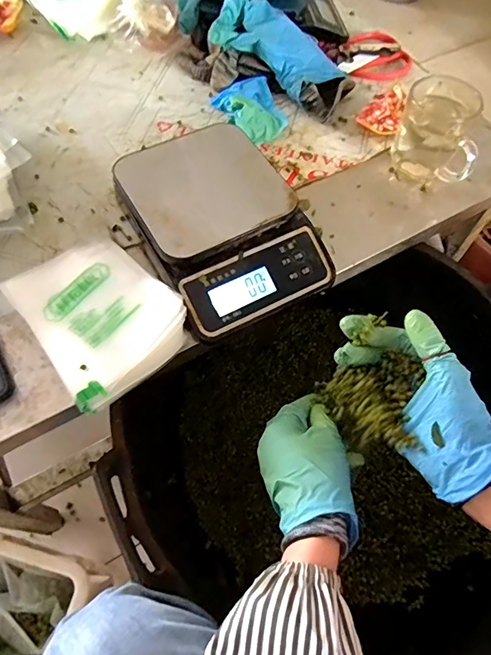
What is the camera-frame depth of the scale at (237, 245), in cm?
44.8
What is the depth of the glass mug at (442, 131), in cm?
50.5
